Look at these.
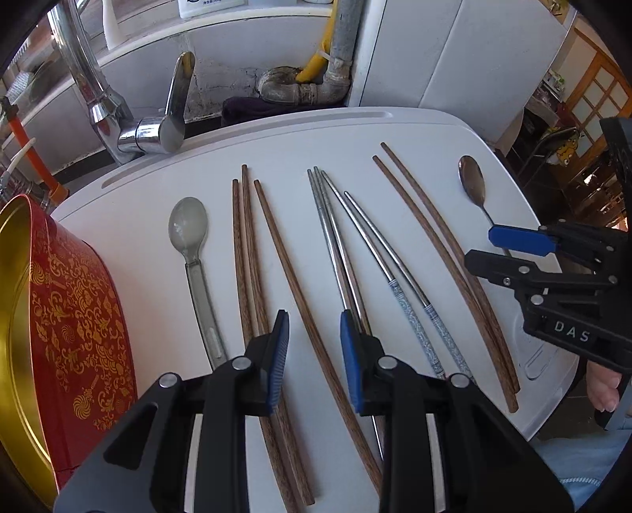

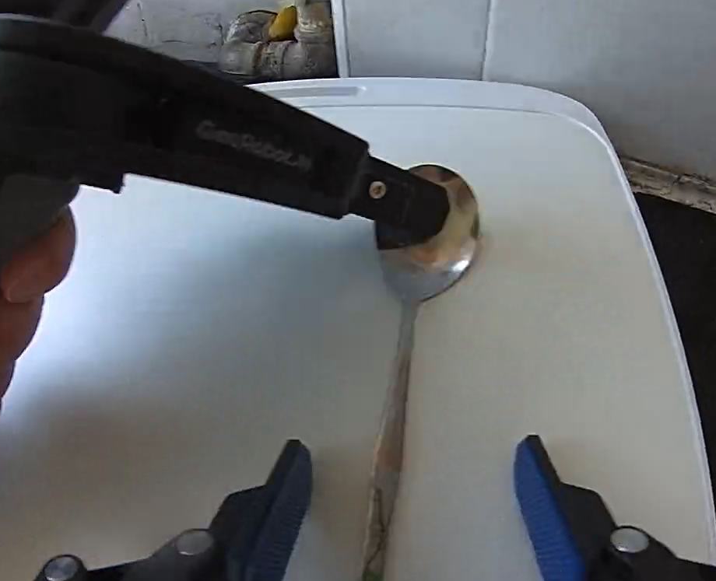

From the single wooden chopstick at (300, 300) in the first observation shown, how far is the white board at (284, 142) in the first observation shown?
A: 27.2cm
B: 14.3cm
B
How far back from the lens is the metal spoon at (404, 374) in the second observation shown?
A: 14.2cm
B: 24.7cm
A
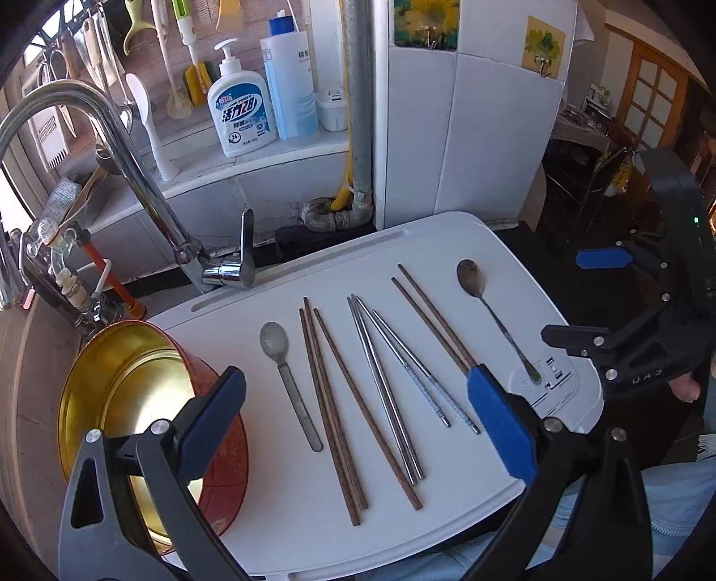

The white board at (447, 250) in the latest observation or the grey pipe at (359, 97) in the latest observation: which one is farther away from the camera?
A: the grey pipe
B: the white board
B
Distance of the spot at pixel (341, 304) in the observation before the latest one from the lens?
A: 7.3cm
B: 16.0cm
B
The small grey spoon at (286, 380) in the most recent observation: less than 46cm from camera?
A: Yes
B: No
A
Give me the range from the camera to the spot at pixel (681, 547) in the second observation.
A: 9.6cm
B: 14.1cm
A
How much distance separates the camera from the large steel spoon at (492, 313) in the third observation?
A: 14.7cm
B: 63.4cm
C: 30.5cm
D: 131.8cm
C
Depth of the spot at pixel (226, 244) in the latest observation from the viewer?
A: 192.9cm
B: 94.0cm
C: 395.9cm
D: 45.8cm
D
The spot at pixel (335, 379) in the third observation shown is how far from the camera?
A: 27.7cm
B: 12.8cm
A
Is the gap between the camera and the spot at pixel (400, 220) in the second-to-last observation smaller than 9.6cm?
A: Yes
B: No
B
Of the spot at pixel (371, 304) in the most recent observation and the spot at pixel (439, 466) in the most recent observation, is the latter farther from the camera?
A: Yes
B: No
B
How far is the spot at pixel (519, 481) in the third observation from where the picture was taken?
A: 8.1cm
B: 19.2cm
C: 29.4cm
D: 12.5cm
B
